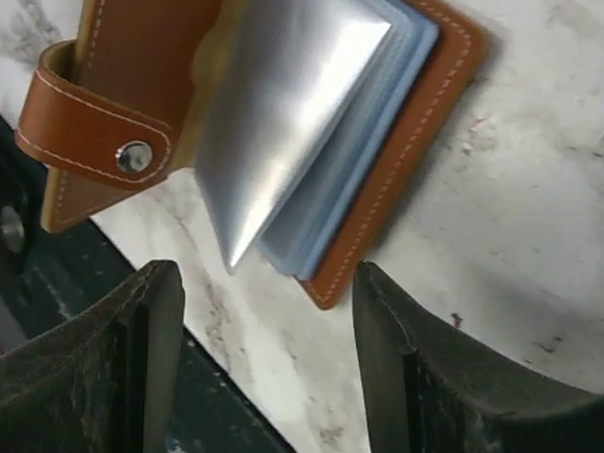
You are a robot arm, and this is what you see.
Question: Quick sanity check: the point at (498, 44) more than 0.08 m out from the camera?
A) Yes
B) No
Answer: A

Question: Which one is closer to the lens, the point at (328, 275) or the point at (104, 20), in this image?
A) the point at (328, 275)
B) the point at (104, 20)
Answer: B

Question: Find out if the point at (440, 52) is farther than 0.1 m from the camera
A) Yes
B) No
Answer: A

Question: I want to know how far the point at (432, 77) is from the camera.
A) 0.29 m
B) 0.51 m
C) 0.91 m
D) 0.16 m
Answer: D

